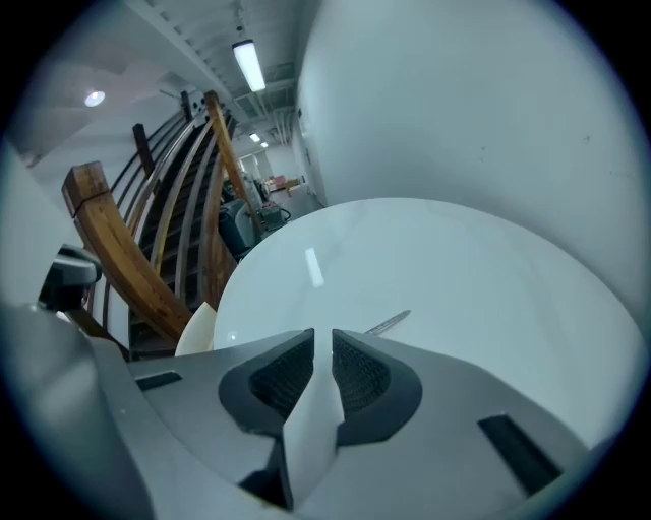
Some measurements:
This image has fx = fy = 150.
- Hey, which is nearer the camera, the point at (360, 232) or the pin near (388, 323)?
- The pin near (388, 323).
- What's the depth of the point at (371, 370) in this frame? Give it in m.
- 0.068m.
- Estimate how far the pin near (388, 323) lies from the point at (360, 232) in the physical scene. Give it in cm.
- 19.6cm.
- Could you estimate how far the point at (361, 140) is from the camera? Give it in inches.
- 31.3in.
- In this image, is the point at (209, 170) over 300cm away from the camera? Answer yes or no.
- No.
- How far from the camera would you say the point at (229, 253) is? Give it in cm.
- 152.1cm.
